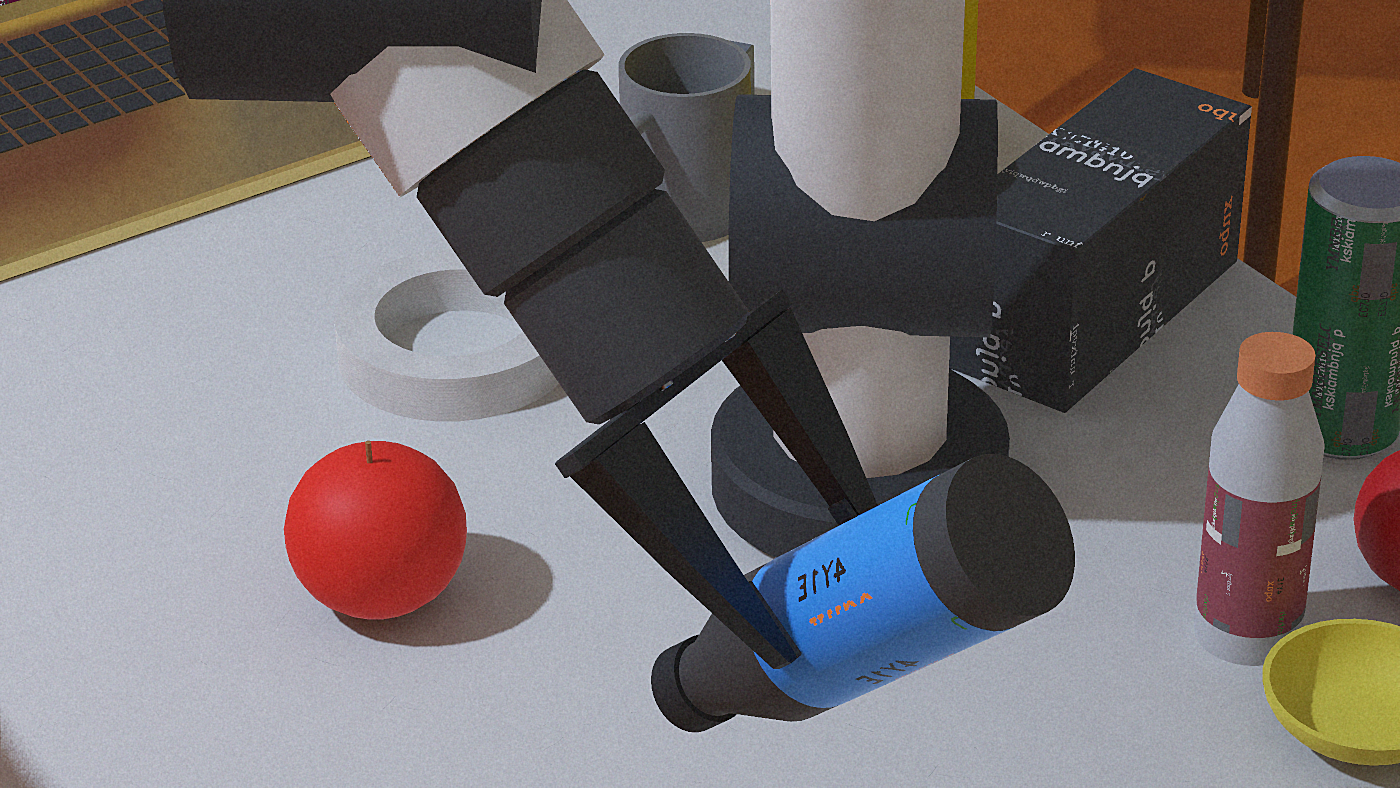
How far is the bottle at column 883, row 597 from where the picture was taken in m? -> 0.96 meters
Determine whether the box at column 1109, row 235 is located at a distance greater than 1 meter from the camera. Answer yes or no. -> yes
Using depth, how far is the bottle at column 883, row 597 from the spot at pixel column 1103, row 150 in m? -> 0.61 meters
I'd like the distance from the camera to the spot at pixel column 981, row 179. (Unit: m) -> 1.33 meters
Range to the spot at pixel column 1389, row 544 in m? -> 1.36 meters
